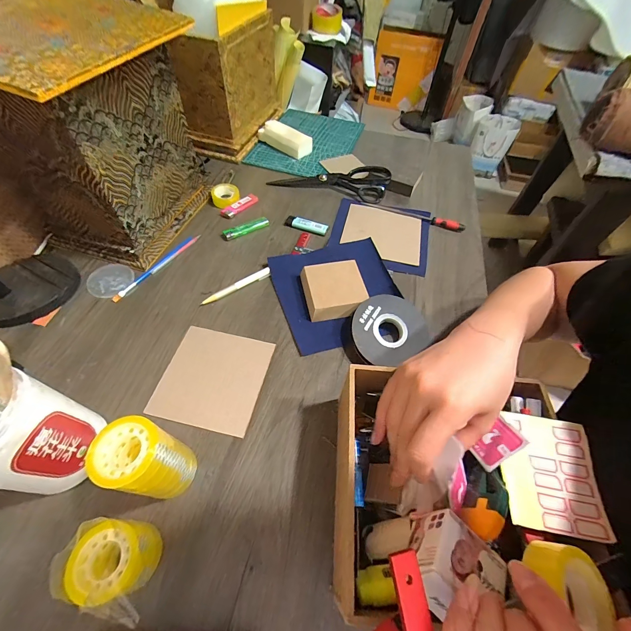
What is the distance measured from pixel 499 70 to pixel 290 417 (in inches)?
104.08

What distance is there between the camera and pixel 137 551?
0.812 ft

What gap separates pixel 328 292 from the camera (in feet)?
1.426

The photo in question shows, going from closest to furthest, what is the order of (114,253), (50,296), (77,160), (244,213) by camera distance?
(77,160) < (50,296) < (114,253) < (244,213)

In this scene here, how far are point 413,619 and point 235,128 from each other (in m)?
0.764

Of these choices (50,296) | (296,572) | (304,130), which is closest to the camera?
(296,572)

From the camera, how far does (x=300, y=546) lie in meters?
0.291

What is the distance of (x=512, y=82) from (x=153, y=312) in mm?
2699

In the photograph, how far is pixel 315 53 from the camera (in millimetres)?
1009

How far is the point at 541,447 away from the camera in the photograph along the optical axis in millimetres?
252

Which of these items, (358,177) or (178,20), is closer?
(178,20)

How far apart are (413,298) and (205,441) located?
0.349 m

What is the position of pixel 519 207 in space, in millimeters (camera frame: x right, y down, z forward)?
(988, -523, 1465)

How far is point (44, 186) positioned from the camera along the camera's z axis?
0.408 metres

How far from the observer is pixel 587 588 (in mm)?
169

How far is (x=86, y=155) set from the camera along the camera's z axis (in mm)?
354

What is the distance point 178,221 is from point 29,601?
19.80 inches

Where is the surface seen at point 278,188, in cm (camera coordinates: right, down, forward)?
(-7.6, -26.0, 61.8)

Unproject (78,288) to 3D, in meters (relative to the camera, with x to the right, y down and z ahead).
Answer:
(-0.350, -0.040, 0.446)

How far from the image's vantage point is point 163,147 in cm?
46.1

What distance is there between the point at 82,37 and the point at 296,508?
0.555 meters

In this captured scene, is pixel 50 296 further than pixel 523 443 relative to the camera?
Yes

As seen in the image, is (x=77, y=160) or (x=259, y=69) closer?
(x=77, y=160)
